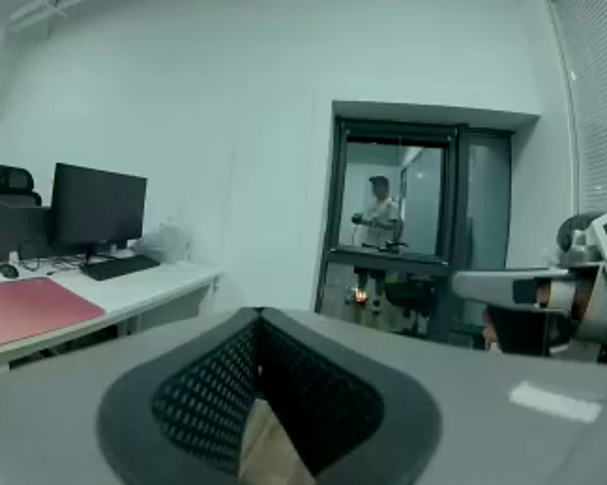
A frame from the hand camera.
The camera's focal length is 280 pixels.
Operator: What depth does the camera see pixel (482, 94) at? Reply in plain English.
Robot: Pixel (482, 94) appears at a camera distance of 129 cm.
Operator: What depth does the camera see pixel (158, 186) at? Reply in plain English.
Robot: Pixel (158, 186) appears at a camera distance of 168 cm.
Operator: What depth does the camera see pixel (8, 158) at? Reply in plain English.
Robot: Pixel (8, 158) appears at a camera distance of 199 cm.
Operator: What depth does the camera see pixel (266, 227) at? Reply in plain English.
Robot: Pixel (266, 227) appears at a camera distance of 156 cm.
